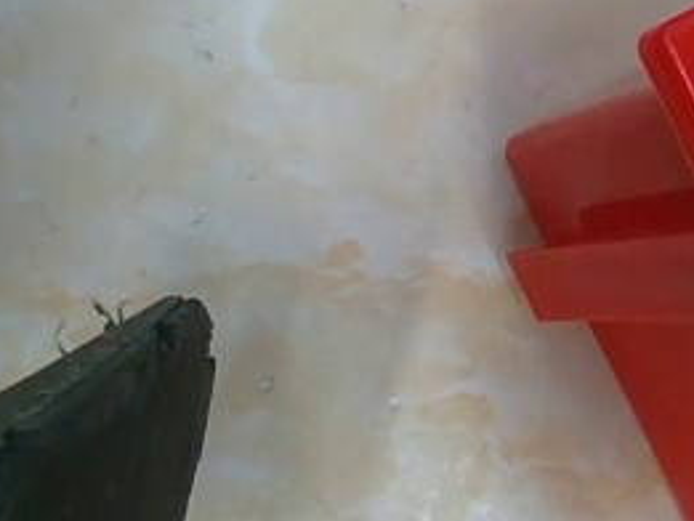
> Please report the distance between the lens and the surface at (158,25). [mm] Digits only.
200
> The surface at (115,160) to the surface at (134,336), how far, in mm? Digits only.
70
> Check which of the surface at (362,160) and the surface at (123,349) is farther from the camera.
surface at (362,160)
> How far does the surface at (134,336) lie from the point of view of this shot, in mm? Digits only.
134
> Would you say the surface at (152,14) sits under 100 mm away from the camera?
no
